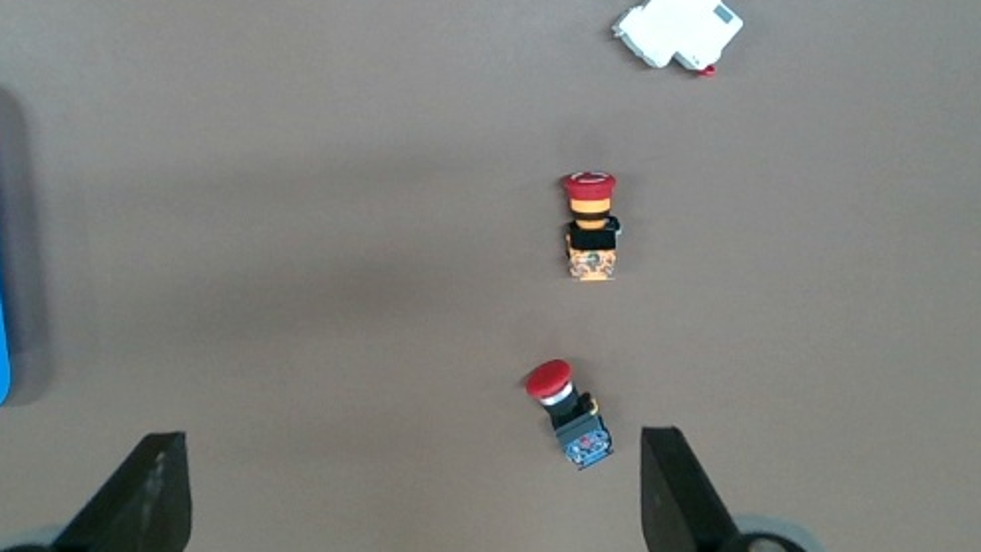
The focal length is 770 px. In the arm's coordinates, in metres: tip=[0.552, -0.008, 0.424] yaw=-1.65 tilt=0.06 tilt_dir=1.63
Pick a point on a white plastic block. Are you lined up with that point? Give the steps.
White plastic block: at (684, 22)
Going straight down, the gripper lands at: (477, 172)
Gap right in the image ≈ 0.147 m
Gap up in the image ≈ 0.110 m
Image right, in the arm's axes = (cos(yaw), sin(yaw)) = (cos(-1.65), sin(-1.65)) = (-0.079, -0.997)
Image up, in the arm's axes = (-sin(yaw), cos(yaw)) = (0.997, -0.079)
Move = gap right · image right + gap up · image up = 0.147 · (-0.079, -0.997) + 0.110 · (0.997, -0.079) = (0.098, -0.155) m
Goal = tip + move = (0.552, -0.008) + (0.098, -0.155) = (0.650, -0.163) m
Distance to move = √(0.098² + (-0.155)²) = 0.183 m
Lined up (within 0.02 m)? 0.183 ≥ 0.02, so no
